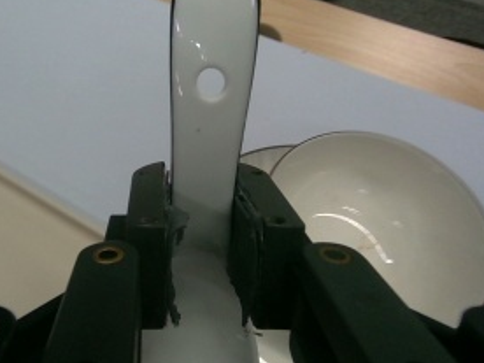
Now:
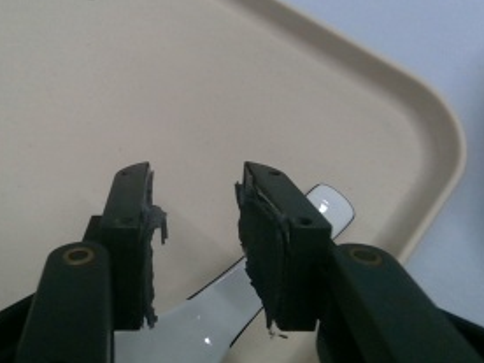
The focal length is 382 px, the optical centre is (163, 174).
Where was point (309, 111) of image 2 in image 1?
[62, 266]
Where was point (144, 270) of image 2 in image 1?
on the gripper
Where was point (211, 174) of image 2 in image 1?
hidden
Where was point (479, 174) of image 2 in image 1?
hidden
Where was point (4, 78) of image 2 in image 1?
out of view
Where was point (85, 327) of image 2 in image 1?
on the gripper
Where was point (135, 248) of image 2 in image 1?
on the gripper
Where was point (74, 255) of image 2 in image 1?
on the gripper
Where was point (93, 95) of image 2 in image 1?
out of view
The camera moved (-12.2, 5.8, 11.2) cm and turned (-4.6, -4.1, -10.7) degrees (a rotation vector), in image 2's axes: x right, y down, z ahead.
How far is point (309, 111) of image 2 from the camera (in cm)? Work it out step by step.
Same point in image 1: (62, 266)
Lens distortion: small
Without the rotation = (62, 266) rotated by (4.6, 4.1, 10.7) degrees = (80, 216)
Shift in x = 80 − 309 = -229 px
Pixels from centre = 80 − 163 = -83 px
Depth = (focal length × move right − pixels from centre × move ahead) / shift = (382 × (-12.2) − (-83) × 11.2) / (-229) = (-4660.4 − (-929.6)) / (-229) = -3730.8 / (-229) = 16.3 cm
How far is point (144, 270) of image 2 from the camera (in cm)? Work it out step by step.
Same point in image 1: it moves with the camera, so can't triangulate
Depth by eye ≈ 7.8 cm
